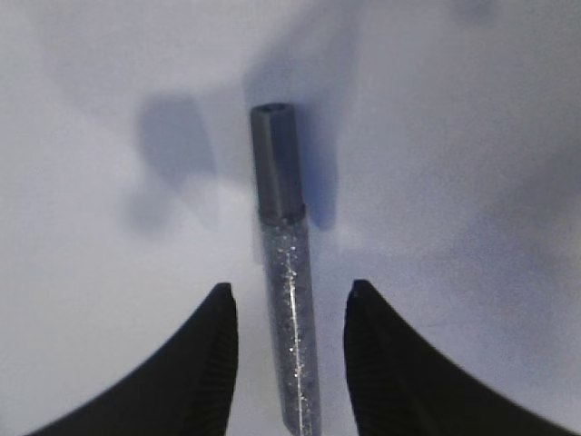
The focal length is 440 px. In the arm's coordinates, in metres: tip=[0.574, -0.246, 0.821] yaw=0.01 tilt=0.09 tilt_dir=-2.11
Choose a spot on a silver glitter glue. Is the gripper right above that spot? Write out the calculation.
Silver glitter glue: at (282, 228)
Spot straight below the gripper: (289, 264)
Error right in the image ≈ -0.002 m
Error up in the image ≈ 0.012 m
Image right, in the arm's axes = (cos(yaw), sin(yaw)) = (cos(0.01), sin(0.01)) = (1.000, 0.010)
Image up, in the arm's axes = (-sin(yaw), cos(yaw)) = (-0.010, 1.000)
Move = error right × image right + error up × image up = -0.002 × (1.000, 0.010) + 0.012 × (-0.010, 1.000) = (-0.002, 0.012) m
Goal = tip + move = (0.574, -0.246) + (-0.002, 0.012) = (0.572, -0.234) m
Length of the move = √((-0.002)² + 0.012²) = 0.012 m
Lined up (within 0.02 m)? 0.012 < 0.02, so yes
